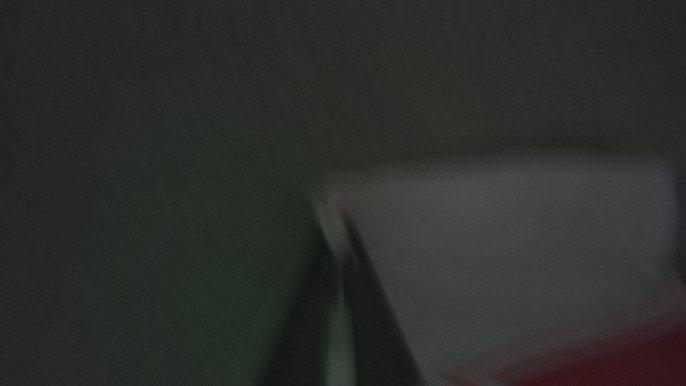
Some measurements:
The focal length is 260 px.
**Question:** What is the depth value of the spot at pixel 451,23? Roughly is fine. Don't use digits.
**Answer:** nine centimetres

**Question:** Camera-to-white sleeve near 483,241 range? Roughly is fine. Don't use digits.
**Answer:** ten centimetres

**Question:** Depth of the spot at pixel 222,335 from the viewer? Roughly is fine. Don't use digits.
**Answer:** eleven centimetres

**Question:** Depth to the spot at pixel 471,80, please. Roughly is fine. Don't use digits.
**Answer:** nine centimetres

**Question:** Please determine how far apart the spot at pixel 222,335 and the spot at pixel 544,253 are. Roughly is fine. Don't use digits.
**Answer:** fourteen centimetres

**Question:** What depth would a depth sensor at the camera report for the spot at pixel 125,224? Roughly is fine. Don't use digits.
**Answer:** ten centimetres

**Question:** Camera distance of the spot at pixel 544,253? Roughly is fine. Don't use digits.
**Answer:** ten centimetres

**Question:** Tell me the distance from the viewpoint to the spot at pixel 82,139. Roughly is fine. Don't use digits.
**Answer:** nine centimetres

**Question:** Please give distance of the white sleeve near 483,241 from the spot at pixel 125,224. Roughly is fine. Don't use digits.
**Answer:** fourteen centimetres

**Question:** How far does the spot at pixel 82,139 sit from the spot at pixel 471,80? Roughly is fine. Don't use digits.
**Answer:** fourteen centimetres

